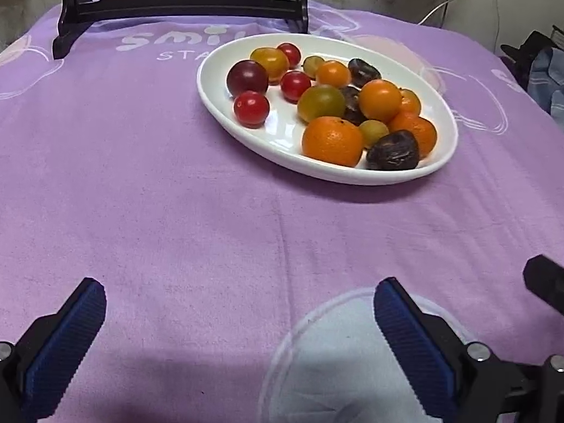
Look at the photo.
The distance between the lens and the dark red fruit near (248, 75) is 29 cm.
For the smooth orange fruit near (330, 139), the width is 4 cm.
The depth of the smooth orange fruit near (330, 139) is 22 cm.
